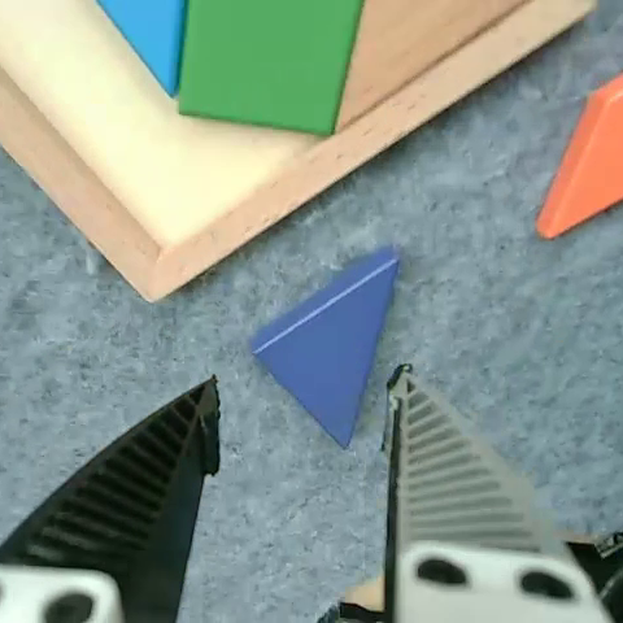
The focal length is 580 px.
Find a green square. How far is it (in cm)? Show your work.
Position in the image: (265, 61)
Opposite edges: (183, 50), (347, 68)
Apparent size = sqrt((347 - 183)^2 + (68 - 50)^2) = 165 px
Physical size: about 3.5 cm
Distance from the camera = focal length * physical size / apparent size = 580 * 3.5 / 165 = 12.3 cm
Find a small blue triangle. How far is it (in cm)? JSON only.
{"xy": [317, 349], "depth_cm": 15.8}
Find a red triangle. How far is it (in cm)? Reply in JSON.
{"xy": [617, 155], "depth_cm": 13.4}
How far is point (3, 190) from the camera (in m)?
0.15
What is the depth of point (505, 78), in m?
0.14
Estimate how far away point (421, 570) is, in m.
0.07
